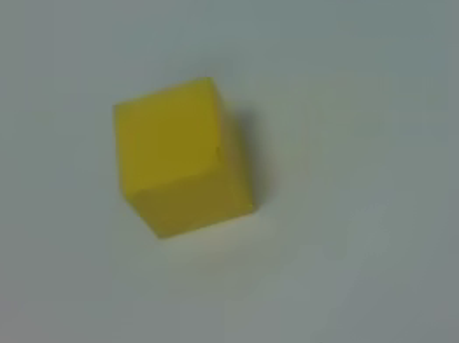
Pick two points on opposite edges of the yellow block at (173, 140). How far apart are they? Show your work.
Physical size ≈ 5.7 cm
Edge pixels: (159, 92), (201, 227)
Apparent size = sqrt((201 - 159)^2 + (227 - 92)^2) = 141 px
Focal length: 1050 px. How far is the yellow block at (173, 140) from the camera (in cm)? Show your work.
Depth = focal length * physical size / apparent size = 1050 * 5.7 / 141 = 42.4 cm
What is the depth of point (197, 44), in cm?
48.1
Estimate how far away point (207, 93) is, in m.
0.402
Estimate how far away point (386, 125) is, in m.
0.431
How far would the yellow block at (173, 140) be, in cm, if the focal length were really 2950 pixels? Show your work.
Depth = focal length * physical size / apparent size = 2950 * 5.7 / 141 = 119.3 cm
